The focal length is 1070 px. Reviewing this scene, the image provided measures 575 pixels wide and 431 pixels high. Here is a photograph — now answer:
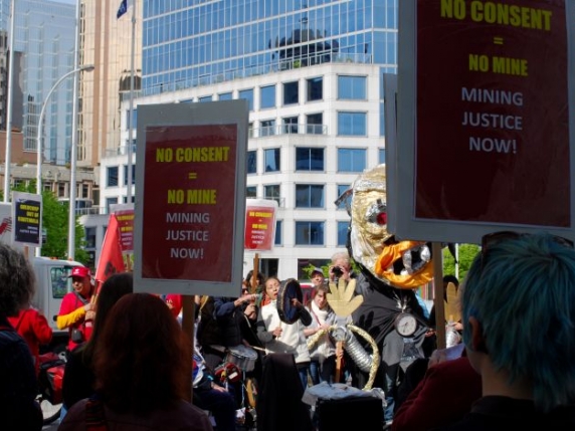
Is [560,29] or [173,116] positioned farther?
[173,116]

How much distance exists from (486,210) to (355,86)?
2603 inches

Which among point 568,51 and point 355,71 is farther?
point 355,71

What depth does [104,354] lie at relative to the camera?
3.57 m

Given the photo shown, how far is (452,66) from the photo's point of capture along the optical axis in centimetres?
446

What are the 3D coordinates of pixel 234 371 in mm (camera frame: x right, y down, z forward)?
(-584, 1724, 11831)

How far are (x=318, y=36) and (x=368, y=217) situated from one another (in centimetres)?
6423

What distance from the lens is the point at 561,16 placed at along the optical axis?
4.75 meters

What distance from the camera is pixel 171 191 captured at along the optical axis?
18.8 feet

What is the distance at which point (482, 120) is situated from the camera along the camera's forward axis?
174 inches

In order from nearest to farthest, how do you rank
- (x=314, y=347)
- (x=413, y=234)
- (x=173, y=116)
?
(x=413, y=234), (x=173, y=116), (x=314, y=347)

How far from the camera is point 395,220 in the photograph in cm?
442

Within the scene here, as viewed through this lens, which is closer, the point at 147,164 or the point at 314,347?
the point at 147,164

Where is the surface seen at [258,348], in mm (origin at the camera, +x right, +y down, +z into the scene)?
(-353, 1634, 13169)

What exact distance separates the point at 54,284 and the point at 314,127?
49264mm

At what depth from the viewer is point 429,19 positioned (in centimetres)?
446

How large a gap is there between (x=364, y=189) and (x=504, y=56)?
6.14 metres

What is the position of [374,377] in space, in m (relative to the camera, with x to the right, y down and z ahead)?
(0.85, 1.57, 10.42)

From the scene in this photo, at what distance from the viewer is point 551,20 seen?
4.72 metres

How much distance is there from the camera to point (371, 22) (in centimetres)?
7062

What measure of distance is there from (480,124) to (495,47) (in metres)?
0.36

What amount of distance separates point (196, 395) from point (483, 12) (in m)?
4.19

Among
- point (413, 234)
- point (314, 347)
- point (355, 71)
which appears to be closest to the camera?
point (413, 234)
